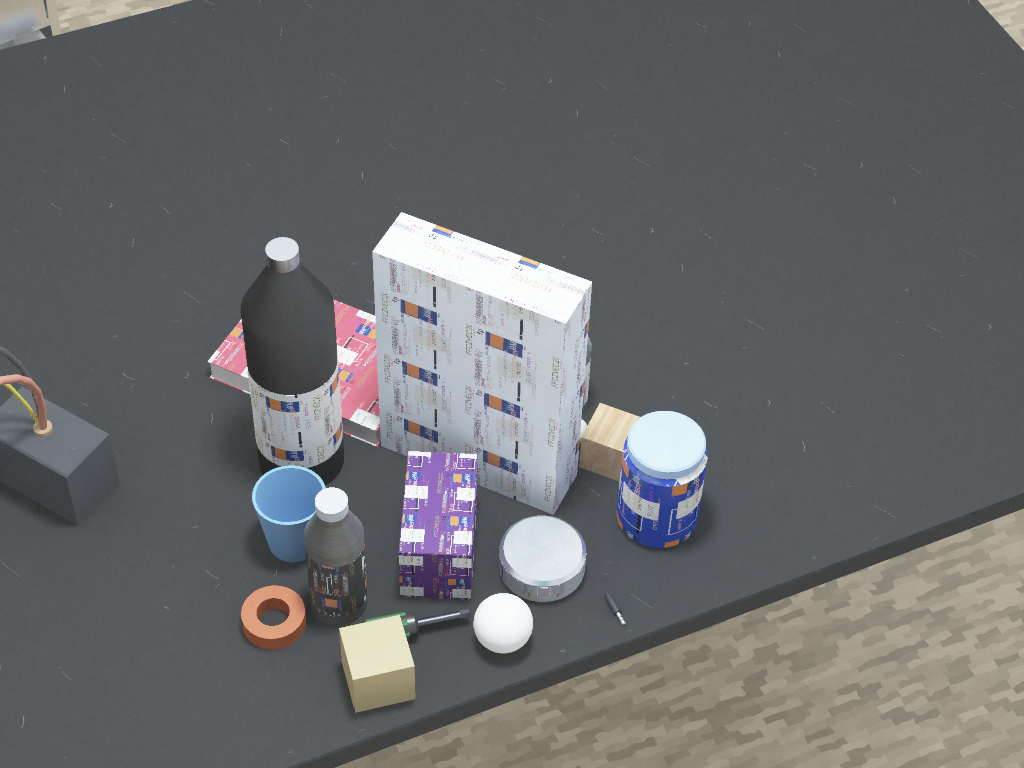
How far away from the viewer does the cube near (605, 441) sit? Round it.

7 ft

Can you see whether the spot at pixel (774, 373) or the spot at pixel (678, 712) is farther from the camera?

the spot at pixel (678, 712)

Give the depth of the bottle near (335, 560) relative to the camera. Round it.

6 ft

